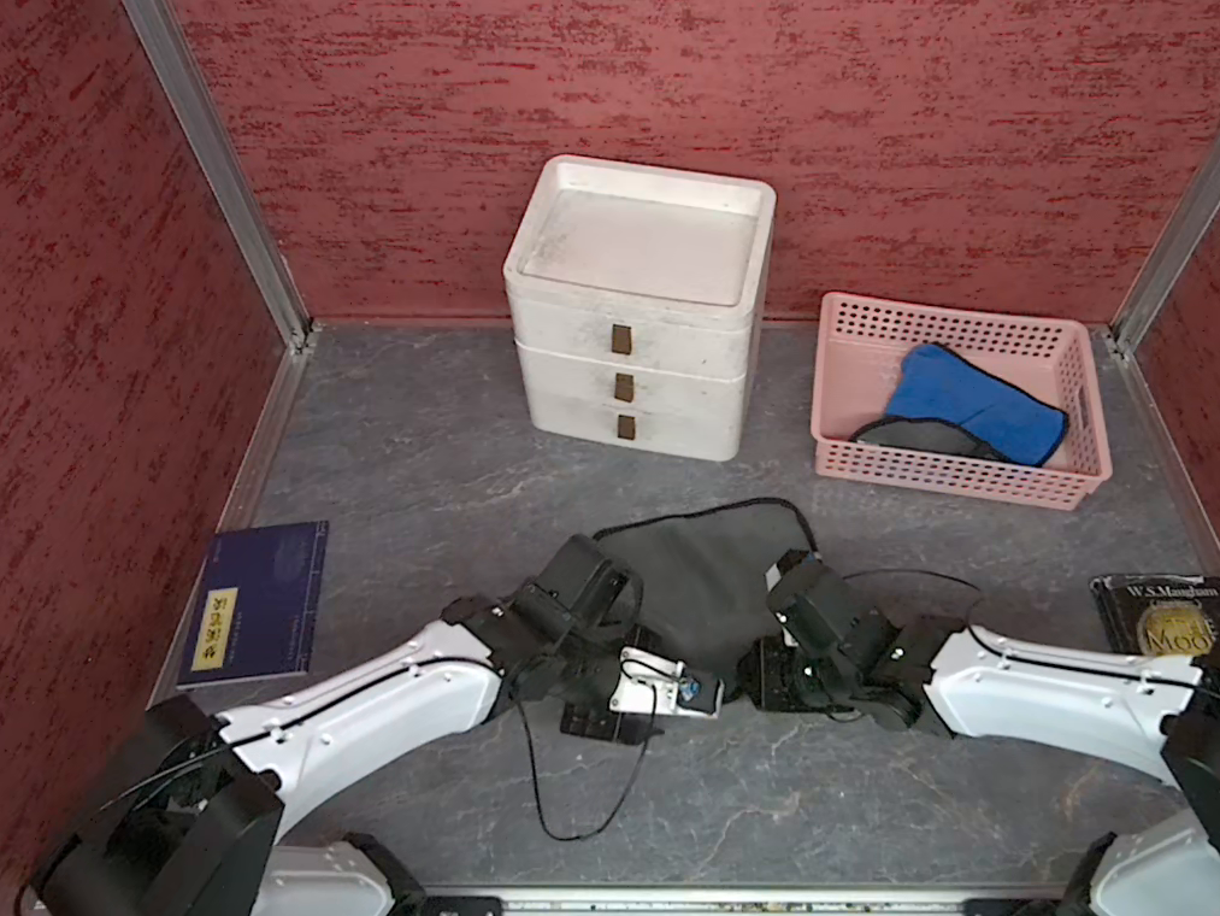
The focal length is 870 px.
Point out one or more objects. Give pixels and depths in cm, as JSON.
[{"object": "blue grey dishcloth", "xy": [942, 400], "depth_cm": 114.1}, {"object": "white three-drawer storage unit", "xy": [637, 289], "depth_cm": 92.7}, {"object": "purple book", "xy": [259, 618], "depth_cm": 93.8}]
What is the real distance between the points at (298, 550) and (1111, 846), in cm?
85.0
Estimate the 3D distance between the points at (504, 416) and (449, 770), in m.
0.44
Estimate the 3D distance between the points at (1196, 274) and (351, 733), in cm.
112.5
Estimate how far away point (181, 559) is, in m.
1.00
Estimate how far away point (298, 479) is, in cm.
107.3
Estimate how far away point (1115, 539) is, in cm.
102.9
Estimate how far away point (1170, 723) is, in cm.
47.5
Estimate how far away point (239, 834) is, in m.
0.41
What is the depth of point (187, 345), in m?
1.01
